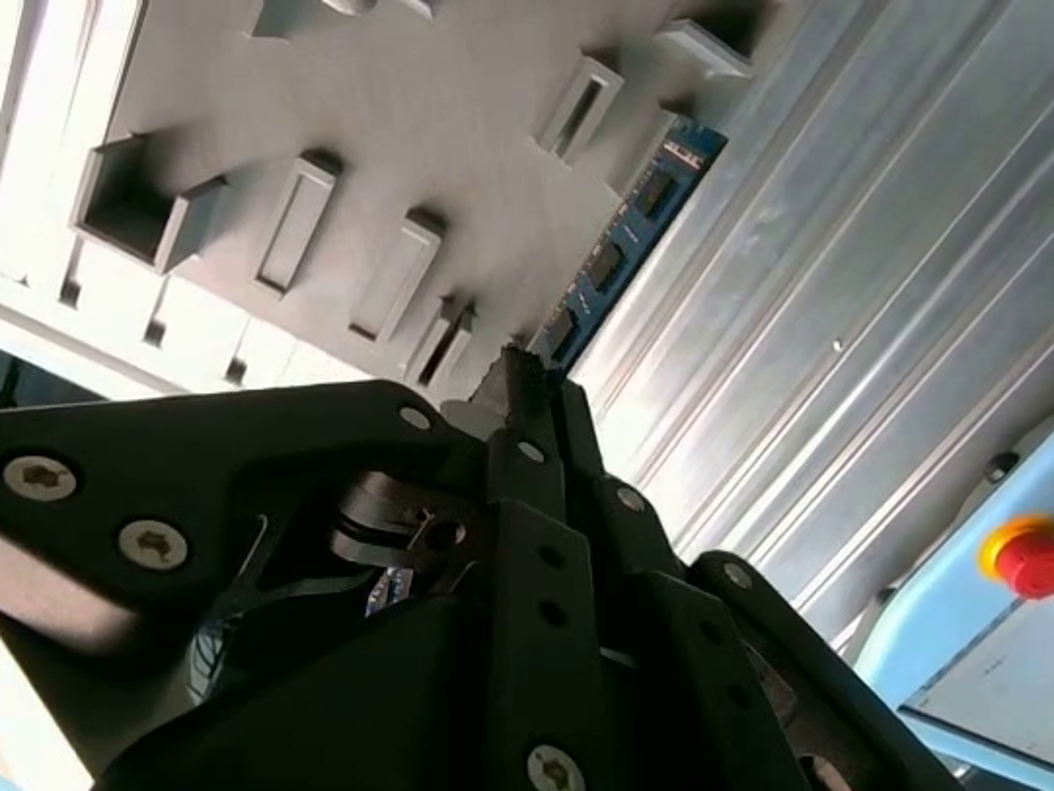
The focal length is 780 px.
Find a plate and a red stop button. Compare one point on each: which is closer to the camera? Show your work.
Plate: pixel (347, 100), depth ≈ 29.6 cm
Red stop button: pixel (1031, 558), depth ≈ 33.1 cm
Depths: 29.6 < 33.1
Closer: plate
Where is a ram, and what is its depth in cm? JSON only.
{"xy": [638, 205], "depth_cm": 15.7}
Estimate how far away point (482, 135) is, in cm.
30.2
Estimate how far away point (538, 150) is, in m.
0.305
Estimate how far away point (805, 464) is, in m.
0.377
